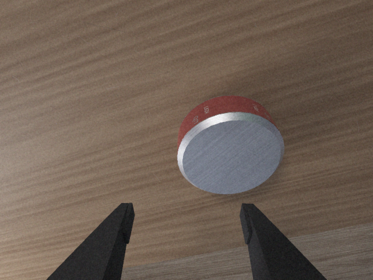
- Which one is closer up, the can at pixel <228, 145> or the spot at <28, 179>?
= can at pixel <228, 145>
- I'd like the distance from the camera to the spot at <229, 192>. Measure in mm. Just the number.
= 211
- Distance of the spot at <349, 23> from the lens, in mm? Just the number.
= 163
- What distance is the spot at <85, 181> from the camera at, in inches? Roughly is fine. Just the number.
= 10
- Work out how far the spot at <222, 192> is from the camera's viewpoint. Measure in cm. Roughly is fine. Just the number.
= 21
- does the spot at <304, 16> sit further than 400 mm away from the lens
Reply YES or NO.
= NO.
